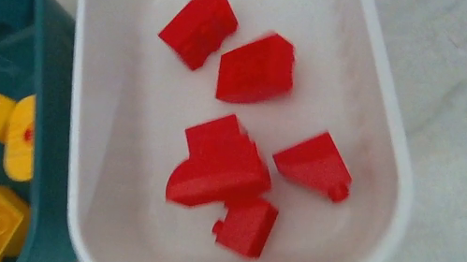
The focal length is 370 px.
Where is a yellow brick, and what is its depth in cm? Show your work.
Position in the image: (20, 135)
Edge pixels: (17, 180), (22, 99)
Apparent size = √((22 − 17)² + (180 − 99)²) = 81 px
Actual size ≈ 6.0 cm
Depth = focal length × actual size ÷ apparent size = 370 × 6.0 ÷ 81 = 27.4 cm
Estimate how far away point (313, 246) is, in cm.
20.8
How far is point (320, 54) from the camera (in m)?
0.233
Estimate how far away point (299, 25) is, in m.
0.243
